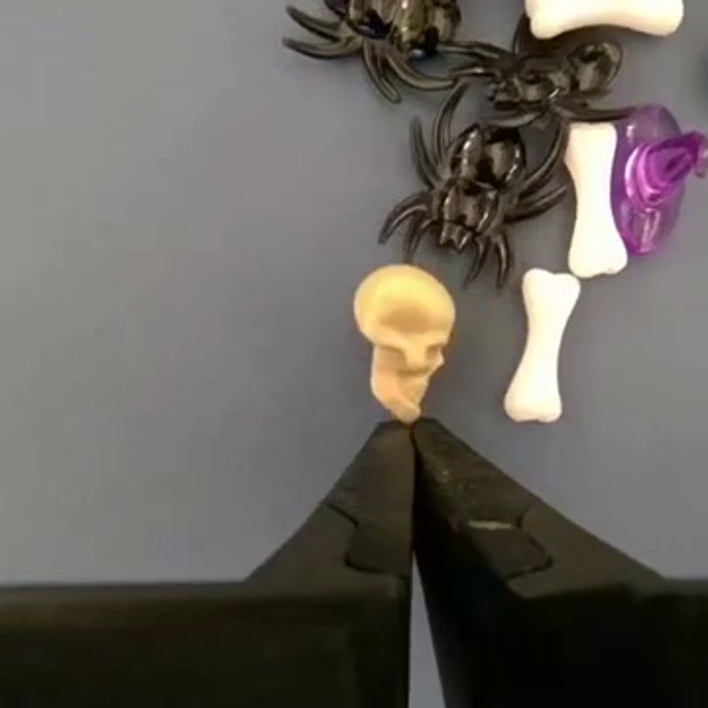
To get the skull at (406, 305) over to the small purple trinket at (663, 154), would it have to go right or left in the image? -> right
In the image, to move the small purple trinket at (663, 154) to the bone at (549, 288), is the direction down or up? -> down
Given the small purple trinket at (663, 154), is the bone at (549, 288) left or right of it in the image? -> left
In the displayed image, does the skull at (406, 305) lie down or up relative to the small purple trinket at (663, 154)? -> down
